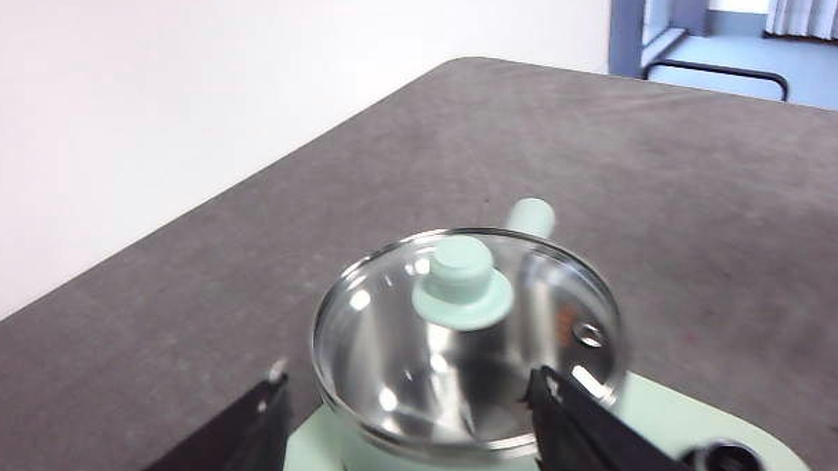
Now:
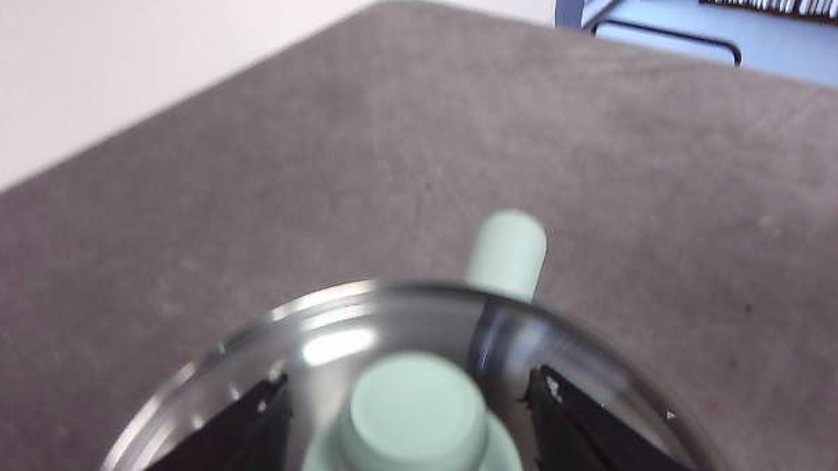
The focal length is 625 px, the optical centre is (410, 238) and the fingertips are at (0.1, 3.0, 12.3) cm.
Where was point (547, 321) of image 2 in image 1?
[539, 243]
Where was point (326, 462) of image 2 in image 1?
[423, 287]
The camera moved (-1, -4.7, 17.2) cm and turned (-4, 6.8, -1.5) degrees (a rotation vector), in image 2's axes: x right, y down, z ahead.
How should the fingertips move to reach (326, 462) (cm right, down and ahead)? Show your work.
In image 1: (423, 287)
Lens distortion: small
With the camera's turn undone = (423, 287) rotated by (4, -6.8, 1.5) degrees = (348, 243)
Parallax in y = 243 − 462 = -219 px
Pixels from centre = 243 − 238 = 5 px
Depth = (focal length × move down − pixels from centre × move ahead) / parallax = (625 × (-4.7) − 5 × 17.2) / (-219) = (-2937.5 − 86) / (-219) = -3023.5 / (-219) = 13.8 cm
Right of the camera = (x − centre x) × depth / focal length = (326 − 410) × 13.8 / 625 = -1.9 cm
Down from the camera = (y − centre y) × depth / focal length = (462 − 238) × 13.8 / 625 = 4.9 cm
From the fingertips = (right, down, depth) − fingertips = (-1.9, 4.9, 13.8) − (0.1, 3.0, 12.3) = (-2.0, 1.9, 1.5) cm
If I closed now, would that point be between the fingertips? no
